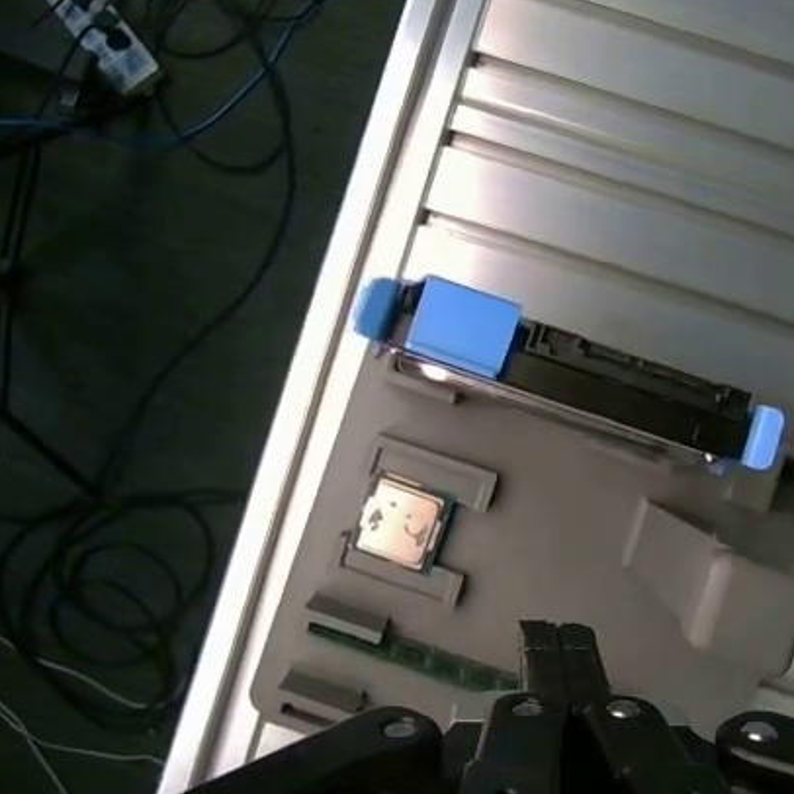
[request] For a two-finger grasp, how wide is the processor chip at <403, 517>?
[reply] About 0.036 m across.
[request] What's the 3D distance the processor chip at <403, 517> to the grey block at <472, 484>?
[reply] Approximately 0.033 m.
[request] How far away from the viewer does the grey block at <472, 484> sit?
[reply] It's roughly 0.342 m from the lens.
